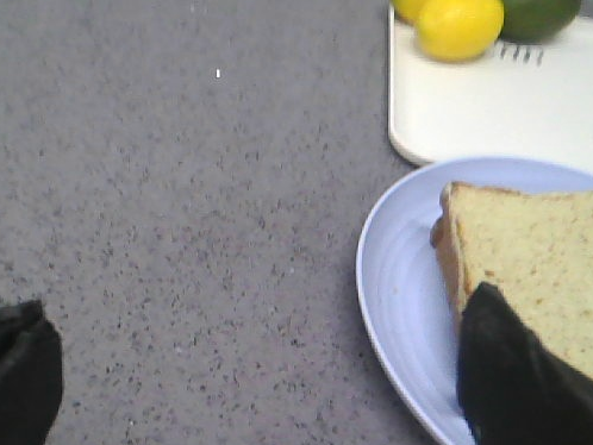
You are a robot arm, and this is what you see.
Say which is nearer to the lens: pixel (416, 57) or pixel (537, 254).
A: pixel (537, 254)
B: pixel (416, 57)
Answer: A
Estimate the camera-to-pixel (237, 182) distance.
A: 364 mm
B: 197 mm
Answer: A
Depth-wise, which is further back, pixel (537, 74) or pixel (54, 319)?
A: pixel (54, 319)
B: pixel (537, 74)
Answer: B
